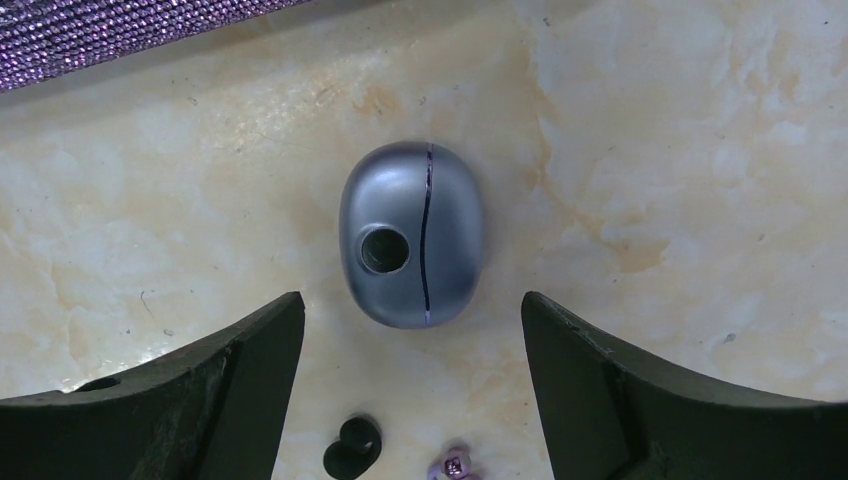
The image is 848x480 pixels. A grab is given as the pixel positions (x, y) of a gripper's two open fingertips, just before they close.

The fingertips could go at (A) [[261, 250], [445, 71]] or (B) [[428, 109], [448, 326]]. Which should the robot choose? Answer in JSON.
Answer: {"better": "B", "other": "slips"}

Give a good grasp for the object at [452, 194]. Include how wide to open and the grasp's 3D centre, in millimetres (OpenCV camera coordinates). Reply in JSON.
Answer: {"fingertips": [[313, 231], [510, 227]], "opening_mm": 70, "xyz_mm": [-4, -5, 154]}

